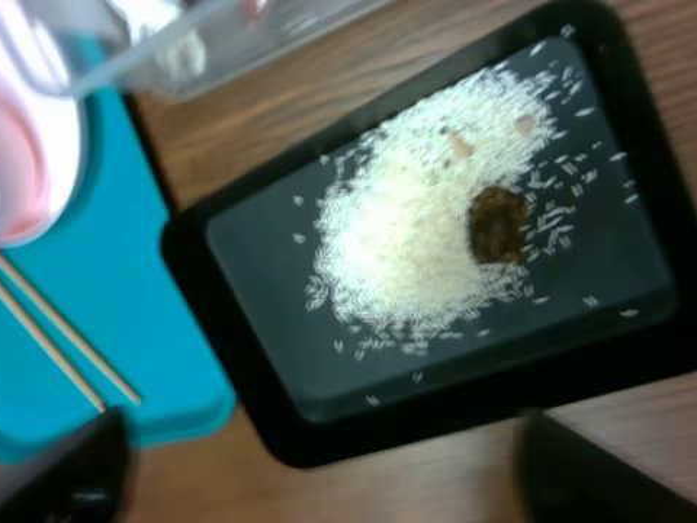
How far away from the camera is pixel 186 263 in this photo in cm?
30.2

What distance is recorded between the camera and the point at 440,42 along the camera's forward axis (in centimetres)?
25.7

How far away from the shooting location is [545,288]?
0.28 m

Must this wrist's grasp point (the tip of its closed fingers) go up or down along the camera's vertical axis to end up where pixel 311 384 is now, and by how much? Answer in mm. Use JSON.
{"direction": "down", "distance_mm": 52}

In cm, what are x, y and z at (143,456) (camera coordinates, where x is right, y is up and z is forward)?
(-17.9, -17.0, 39.9)

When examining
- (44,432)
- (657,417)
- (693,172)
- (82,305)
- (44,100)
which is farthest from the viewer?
(44,432)

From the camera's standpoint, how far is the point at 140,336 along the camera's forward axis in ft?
1.18

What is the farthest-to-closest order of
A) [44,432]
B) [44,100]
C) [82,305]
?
1. [44,432]
2. [82,305]
3. [44,100]

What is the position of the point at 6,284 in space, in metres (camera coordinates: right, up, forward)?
(-0.287, -0.019, 0.378)

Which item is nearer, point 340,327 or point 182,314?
point 340,327

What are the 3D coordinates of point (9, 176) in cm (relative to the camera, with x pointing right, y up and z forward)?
(-22.7, 5.7, 30.0)

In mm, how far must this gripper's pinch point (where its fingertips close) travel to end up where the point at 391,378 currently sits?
229

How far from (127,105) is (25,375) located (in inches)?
10.46

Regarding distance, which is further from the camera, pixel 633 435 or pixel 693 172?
pixel 633 435

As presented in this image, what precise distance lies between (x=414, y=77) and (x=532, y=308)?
0.15 metres

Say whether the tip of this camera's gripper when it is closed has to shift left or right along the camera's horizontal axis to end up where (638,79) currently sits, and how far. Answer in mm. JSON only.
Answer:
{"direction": "right", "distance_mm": 132}

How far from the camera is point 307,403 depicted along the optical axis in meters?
0.34

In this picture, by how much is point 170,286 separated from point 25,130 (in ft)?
0.50

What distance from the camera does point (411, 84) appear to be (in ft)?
0.84

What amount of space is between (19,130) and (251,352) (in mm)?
227

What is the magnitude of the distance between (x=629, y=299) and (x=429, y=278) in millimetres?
110

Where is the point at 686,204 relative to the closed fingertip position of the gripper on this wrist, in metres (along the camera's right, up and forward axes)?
(0.157, 0.060, 0.124)

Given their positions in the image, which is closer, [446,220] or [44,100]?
[446,220]

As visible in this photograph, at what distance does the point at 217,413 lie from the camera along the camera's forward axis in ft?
1.14

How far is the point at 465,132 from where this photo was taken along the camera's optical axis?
0.26m

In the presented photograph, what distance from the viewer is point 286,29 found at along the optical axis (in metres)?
0.27

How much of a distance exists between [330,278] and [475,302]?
0.09 meters
